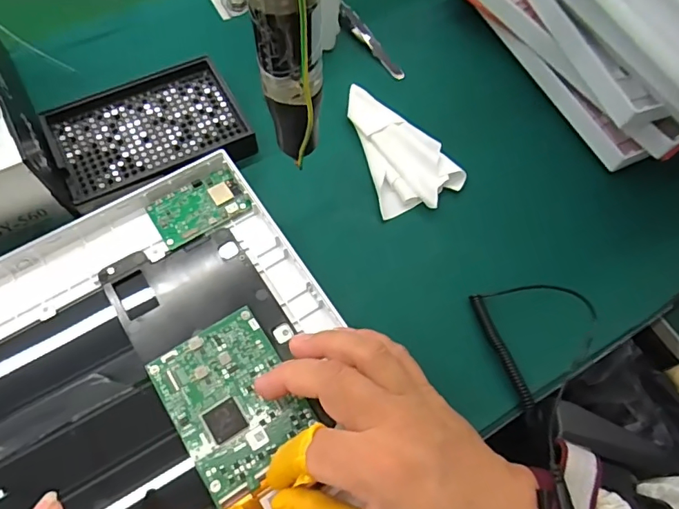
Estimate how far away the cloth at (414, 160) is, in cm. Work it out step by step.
Opposite edges: (353, 83), (399, 215)
True size ~ 11.0 cm
Apparent size = sqrt((399 - 353)**2 + (215 - 83)**2) = 140 px
Focal length ~ 490 px
Distance from the camera = focal length * true size / apparent size = 490 * 11.0 / 140 = 38.5 cm
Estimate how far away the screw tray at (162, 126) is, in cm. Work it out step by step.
Opposite edges: (58, 164), (235, 104)
True size ~ 14.1 cm
Apparent size = sqrt((235 - 58)**2 + (164 - 104)**2) = 187 px
Distance from the camera = focal length * true size / apparent size = 490 * 14.1 / 187 = 36.9 cm
